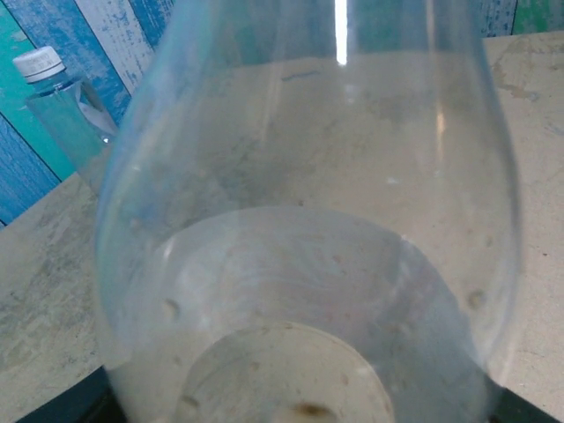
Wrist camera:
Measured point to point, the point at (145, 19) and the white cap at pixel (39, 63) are 16.8 in apart.
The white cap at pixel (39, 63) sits 10.7 in from the camera.
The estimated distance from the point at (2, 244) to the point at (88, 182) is 7.7 in.
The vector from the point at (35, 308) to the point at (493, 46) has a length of 25.4 in.
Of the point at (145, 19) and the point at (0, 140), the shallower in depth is the point at (0, 140).
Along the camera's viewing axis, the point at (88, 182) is 13.2 in out.
